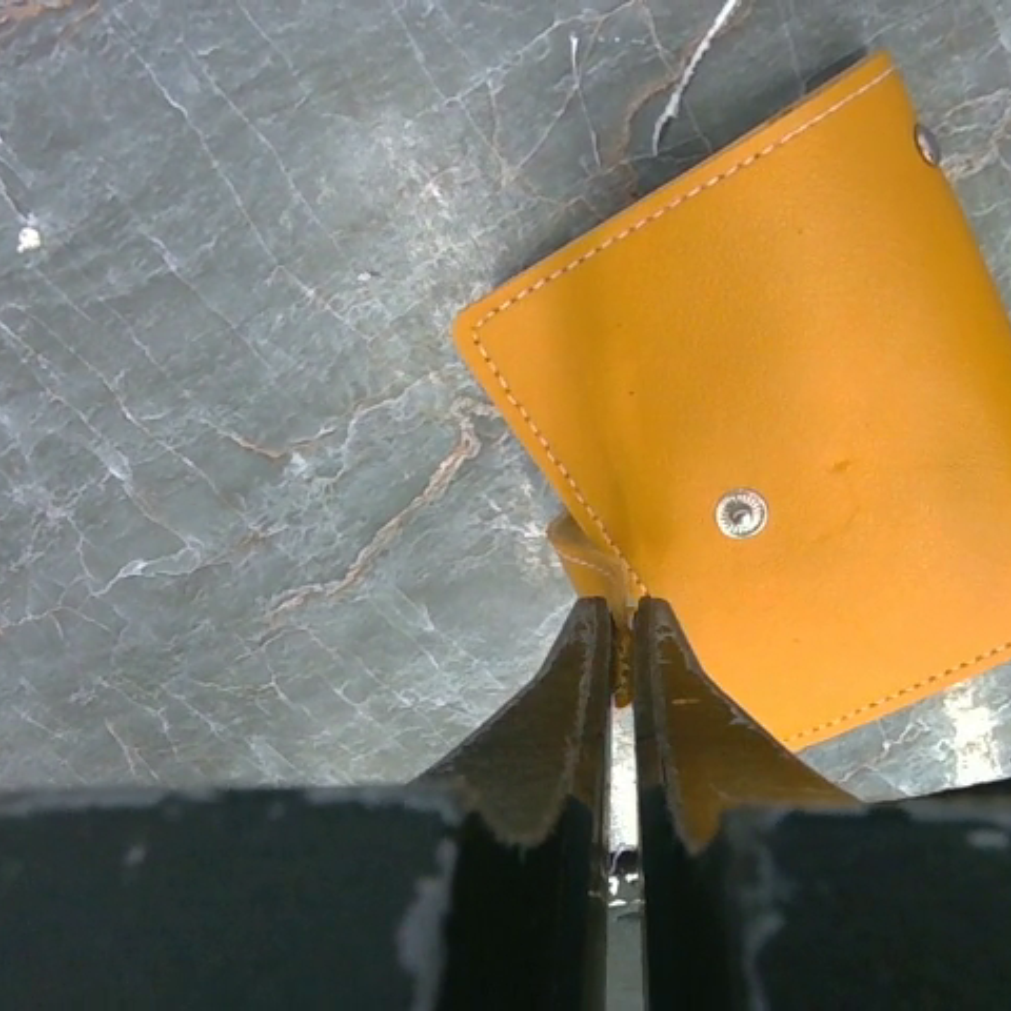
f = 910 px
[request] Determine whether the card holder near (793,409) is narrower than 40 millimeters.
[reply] no
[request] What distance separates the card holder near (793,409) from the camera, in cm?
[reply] 14.7 centimeters
